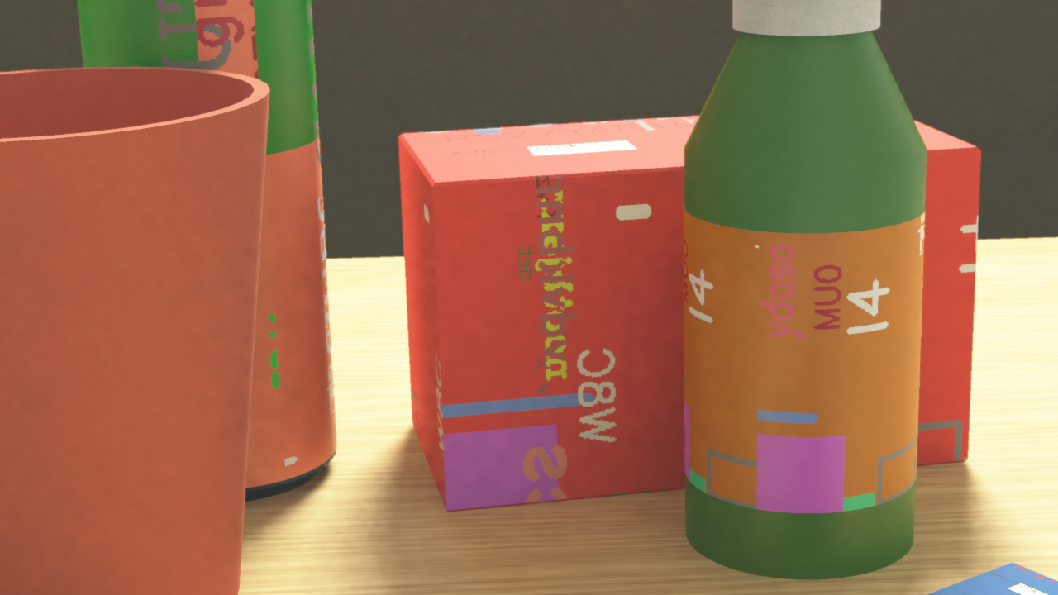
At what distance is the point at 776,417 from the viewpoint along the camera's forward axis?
366 millimetres

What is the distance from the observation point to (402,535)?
0.402 meters

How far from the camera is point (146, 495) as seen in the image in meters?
0.337

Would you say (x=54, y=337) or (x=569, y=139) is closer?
(x=54, y=337)

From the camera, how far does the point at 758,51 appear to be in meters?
0.360

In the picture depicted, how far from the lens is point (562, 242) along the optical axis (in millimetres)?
402

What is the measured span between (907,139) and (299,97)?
13.9 cm

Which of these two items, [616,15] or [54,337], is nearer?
[54,337]

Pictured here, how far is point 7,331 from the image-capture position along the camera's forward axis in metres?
0.317

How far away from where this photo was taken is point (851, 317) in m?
0.359

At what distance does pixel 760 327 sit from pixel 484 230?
7.0 centimetres

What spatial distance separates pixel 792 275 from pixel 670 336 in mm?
61

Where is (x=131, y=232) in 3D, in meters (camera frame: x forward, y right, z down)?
(0.317, -0.071, -0.012)

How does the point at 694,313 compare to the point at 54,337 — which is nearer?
the point at 54,337

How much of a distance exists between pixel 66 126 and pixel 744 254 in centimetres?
14.9

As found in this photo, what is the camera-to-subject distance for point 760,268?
0.359 meters

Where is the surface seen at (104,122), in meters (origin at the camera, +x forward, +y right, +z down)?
(0.387, -0.092, -0.038)
